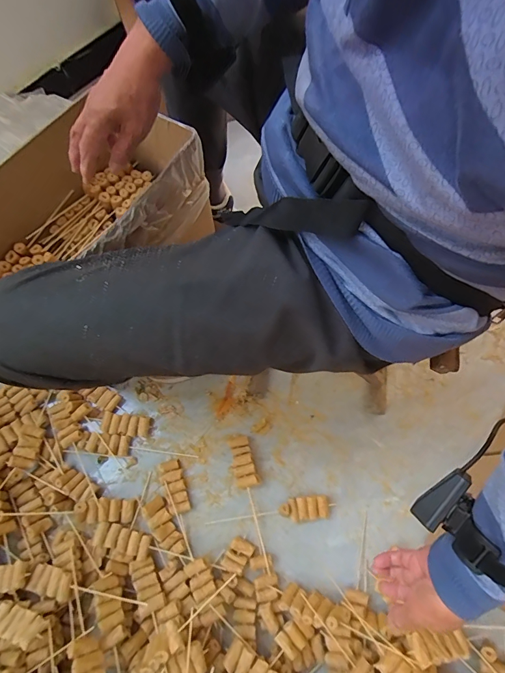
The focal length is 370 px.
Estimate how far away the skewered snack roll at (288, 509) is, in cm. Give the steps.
Edges: (205, 524), (330, 510)
Actual size: about 22.3 cm
Size in pixels = sqrt((330 - 205)^2 + (524 - 510)^2) = 126 px
Distance = focal length * actual size / size in pixels = 370 * 22.3 / 126 = 65.5 cm
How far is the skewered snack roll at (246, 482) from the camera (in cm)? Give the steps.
Edges: (232, 436), (269, 570)
Actual size: about 24.7 cm
Size in pixels = sqrt((269 - 232)^2 + (570 - 436)^2) = 139 px
Distance = focal length * actual size / size in pixels = 370 * 24.7 / 139 = 65.7 cm
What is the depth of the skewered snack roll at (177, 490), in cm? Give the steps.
Edges: (167, 461), (182, 513)
Actual size: about 10.1 cm
Size in pixels = sqrt((182 - 167)^2 + (513 - 461)^2) = 54 px
Distance = focal length * actual size / size in pixels = 370 * 10.1 / 54 = 69.2 cm
